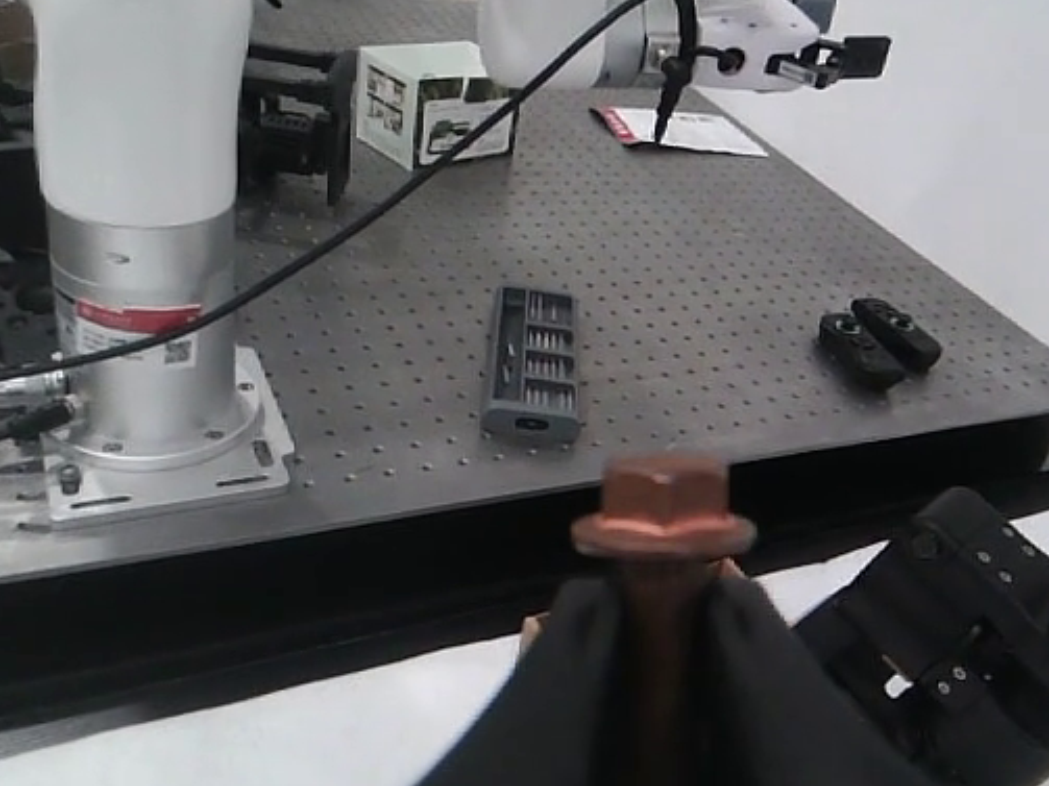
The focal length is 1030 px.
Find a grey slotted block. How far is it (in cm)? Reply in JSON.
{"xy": [537, 359], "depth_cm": 75.0}
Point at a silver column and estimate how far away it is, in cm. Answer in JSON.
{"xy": [140, 257], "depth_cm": 53.5}
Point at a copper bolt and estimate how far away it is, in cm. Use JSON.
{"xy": [662, 516], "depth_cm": 10.7}
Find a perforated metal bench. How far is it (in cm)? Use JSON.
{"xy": [714, 276], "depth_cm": 97.0}
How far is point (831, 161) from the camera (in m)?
1.23
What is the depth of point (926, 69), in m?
1.08
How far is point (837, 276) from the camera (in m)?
1.03
